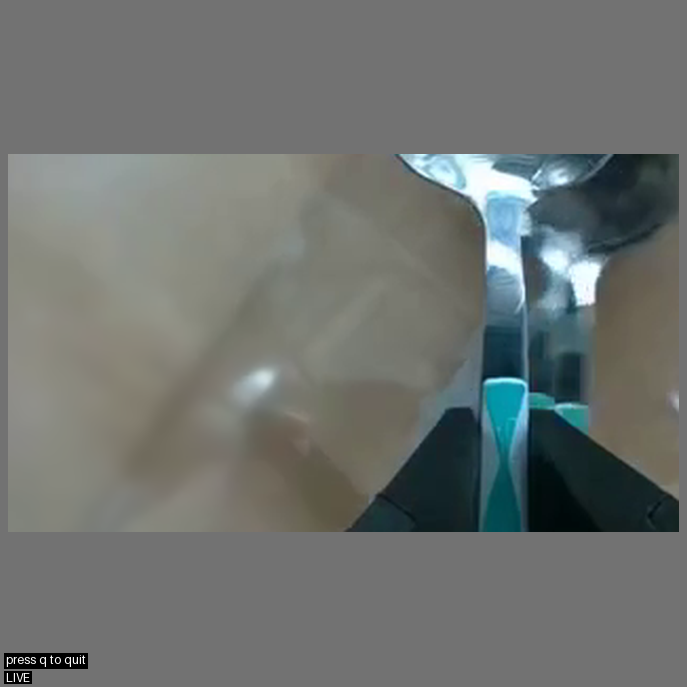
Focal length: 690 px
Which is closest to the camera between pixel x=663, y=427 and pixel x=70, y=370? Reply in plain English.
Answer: Pixel x=663, y=427, it seems.
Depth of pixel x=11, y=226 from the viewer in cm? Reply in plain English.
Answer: I'd estimate 17.9 centimetres.
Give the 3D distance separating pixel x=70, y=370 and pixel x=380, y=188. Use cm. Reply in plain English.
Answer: roughly 8.5 centimetres
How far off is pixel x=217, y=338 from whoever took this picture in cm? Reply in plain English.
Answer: Somewhere near 16.3 centimetres.
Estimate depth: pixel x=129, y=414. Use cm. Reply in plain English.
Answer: 17.0 centimetres, roughly.
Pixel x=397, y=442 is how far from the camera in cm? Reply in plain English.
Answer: 15.2 centimetres.
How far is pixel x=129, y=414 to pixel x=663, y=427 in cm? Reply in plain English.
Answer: Just about 12.0 centimetres.
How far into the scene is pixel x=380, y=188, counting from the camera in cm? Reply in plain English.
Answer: Depth: 15.3 centimetres.
